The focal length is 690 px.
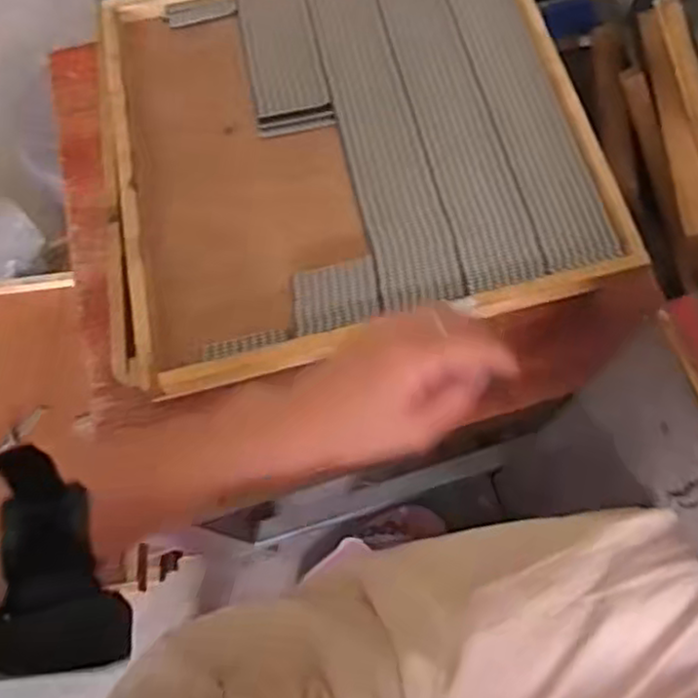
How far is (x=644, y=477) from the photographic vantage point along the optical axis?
0.449 meters

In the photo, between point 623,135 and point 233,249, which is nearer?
point 233,249

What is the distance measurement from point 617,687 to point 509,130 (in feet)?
1.418

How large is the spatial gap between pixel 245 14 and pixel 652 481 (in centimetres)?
54.7

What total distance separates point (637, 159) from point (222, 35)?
46.6cm

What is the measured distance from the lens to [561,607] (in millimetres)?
450

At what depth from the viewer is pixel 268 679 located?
0.458 m

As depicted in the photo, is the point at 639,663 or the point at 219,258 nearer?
the point at 639,663

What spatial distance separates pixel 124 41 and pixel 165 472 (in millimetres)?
469

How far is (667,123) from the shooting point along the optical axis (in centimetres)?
66.1

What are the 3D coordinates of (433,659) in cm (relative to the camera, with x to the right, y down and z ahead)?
(5.5, 19.3, 45.2)

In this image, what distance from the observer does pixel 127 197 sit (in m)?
0.576

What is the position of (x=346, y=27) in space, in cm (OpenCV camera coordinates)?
(-0.3, -30.6, 62.9)

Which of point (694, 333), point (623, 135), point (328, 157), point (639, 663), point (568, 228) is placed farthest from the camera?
point (623, 135)

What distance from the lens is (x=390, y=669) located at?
1.501 feet

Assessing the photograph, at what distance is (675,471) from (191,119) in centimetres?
48.0

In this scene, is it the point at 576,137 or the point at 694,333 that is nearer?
the point at 694,333

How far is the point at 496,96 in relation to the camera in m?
0.595

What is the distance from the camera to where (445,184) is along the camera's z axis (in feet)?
1.873

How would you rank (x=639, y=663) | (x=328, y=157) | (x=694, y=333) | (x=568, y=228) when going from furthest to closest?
(x=328, y=157) → (x=568, y=228) → (x=639, y=663) → (x=694, y=333)

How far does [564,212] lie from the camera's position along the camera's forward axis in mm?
550

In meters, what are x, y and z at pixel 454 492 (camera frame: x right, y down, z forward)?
(0.158, 0.209, 1.025)

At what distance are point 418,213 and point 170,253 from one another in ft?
0.673
